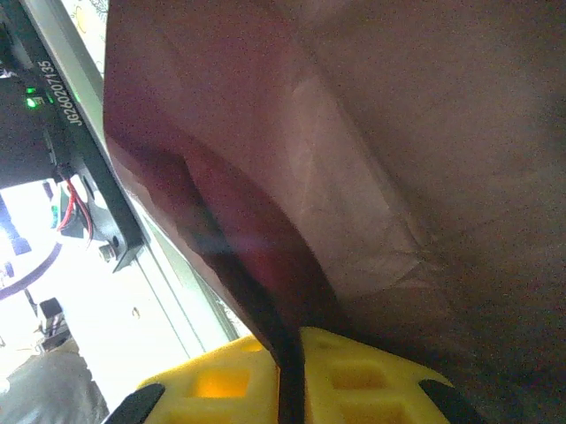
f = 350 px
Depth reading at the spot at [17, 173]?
0.194 m
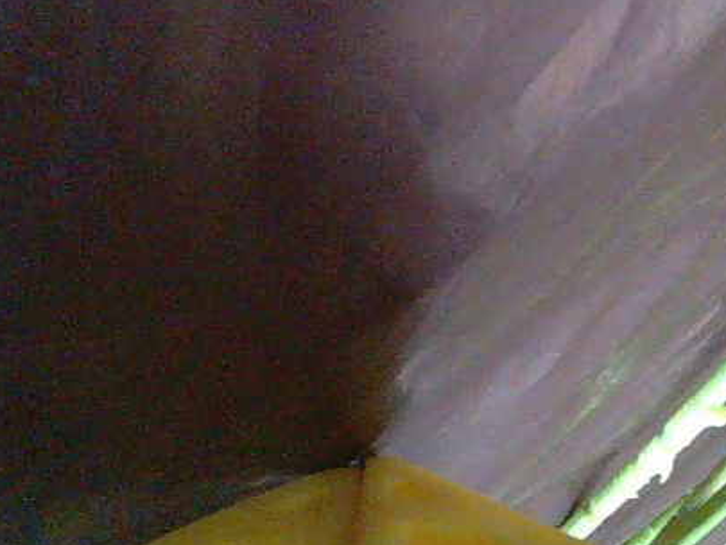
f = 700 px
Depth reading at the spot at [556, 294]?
0.095 m
